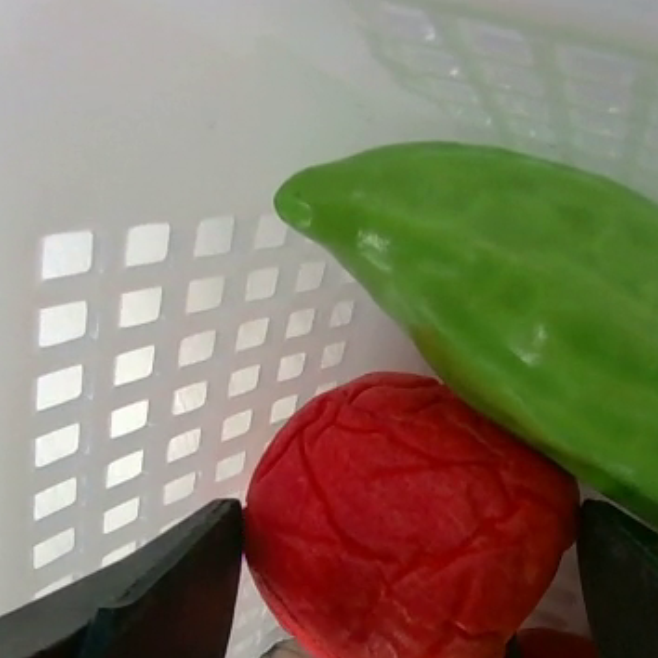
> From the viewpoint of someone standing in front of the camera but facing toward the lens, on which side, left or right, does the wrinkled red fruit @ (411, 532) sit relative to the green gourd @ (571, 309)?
right
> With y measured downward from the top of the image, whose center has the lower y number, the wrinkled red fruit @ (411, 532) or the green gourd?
the green gourd
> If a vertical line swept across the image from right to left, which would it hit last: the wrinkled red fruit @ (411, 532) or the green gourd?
the wrinkled red fruit
